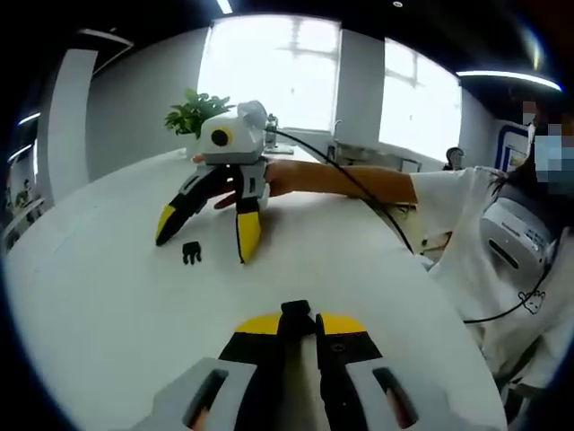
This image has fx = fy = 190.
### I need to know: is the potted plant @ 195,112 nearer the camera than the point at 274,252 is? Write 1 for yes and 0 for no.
0

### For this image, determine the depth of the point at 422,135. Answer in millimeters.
Around 2095 millimeters.

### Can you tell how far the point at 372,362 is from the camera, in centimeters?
Around 5.7 centimeters.

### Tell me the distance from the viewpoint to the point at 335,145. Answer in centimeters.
Around 216.5 centimeters.

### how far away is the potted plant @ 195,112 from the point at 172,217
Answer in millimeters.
Around 820 millimeters.

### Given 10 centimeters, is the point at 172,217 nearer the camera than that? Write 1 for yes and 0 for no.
0

